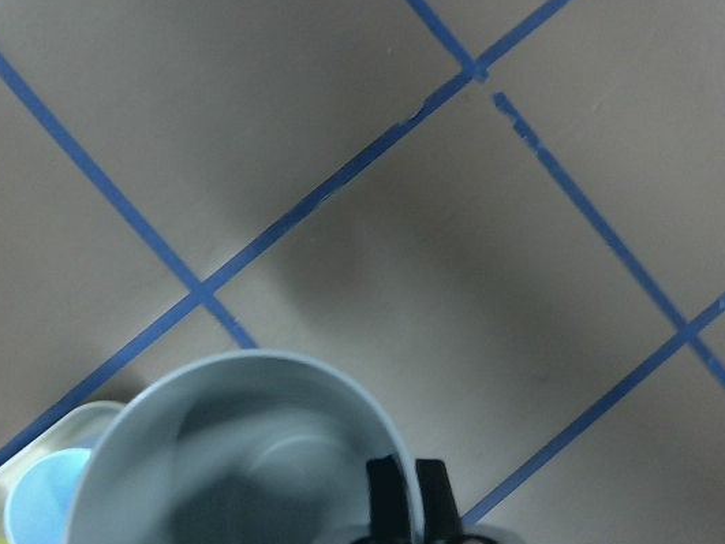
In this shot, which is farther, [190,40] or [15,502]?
[190,40]

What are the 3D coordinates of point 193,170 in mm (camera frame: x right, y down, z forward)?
(-110, -66, 410)

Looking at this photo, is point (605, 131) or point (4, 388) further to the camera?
point (605, 131)

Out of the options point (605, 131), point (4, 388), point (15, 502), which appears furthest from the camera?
point (605, 131)

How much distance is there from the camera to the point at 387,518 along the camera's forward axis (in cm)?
12.9

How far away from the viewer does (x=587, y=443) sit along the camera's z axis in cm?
43.8

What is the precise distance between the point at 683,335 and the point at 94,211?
40.6cm

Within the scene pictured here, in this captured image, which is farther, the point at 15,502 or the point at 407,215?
the point at 407,215

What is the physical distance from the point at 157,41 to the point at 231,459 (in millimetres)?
301

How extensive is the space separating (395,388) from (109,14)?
30.6cm

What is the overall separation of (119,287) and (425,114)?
23.0 centimetres

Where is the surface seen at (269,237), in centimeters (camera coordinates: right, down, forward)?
(-6.1, -2.3, 41.5)

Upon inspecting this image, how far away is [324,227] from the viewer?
0.418 meters

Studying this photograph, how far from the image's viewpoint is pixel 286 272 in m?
0.417

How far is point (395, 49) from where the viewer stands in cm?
41.8

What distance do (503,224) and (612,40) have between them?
14.6cm

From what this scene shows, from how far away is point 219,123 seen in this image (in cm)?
41.0

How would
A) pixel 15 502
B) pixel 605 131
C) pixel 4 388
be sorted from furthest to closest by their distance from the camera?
pixel 605 131 > pixel 4 388 > pixel 15 502

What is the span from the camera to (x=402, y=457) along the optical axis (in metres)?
0.148

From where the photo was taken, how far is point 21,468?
1.298 ft

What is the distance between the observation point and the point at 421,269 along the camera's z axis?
425mm

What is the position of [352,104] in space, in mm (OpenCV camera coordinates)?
(-6, -111, 416)

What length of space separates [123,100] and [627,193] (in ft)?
1.120
